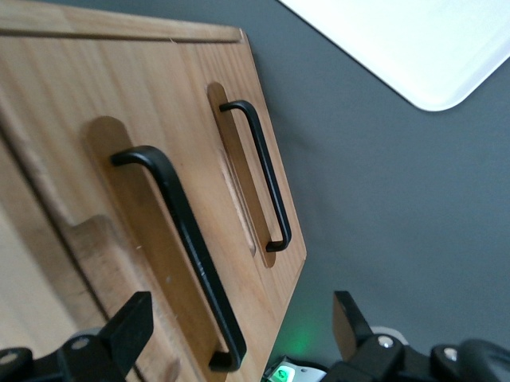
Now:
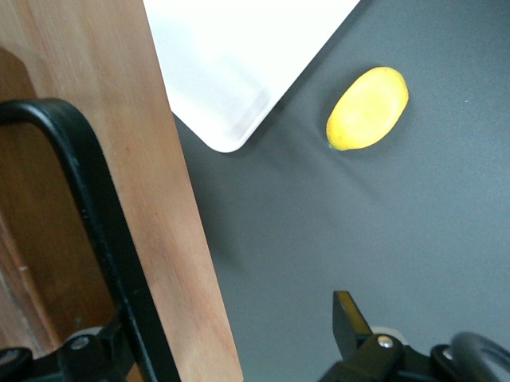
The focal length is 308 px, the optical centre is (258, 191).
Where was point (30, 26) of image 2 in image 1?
out of view
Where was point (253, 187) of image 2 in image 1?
[458, 146]
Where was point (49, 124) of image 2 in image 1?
moved
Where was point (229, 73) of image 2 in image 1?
[448, 21]
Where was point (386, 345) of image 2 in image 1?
on the gripper
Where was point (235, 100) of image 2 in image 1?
[452, 51]
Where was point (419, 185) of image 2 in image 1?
out of view
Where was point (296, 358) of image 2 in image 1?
[482, 324]
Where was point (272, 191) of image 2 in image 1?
[482, 148]
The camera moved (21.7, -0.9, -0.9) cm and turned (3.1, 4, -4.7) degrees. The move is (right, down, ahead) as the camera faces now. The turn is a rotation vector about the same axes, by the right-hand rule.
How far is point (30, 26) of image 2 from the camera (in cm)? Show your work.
Same point in image 1: out of view, so can't triangulate
Depth by eye ≈ 11.2 cm
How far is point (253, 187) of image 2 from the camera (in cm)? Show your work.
Same point in image 1: (458, 146)
Lens distortion: small
Without the rotation = (458, 146) rotated by (-3.1, -4, 4.7) degrees = (430, 179)
Shift in x = 430 − 253 = 177 px
Pixels from centre = 430 − 258 = 172 px
Depth = (focal length × move right − pixels from centre × move ahead) / shift = (308 × 21.7 − 172 × (-0.9)) / 177 = (6683.6 − (-154.8)) / 177 = 6838.4 / 177 = 38.6 cm
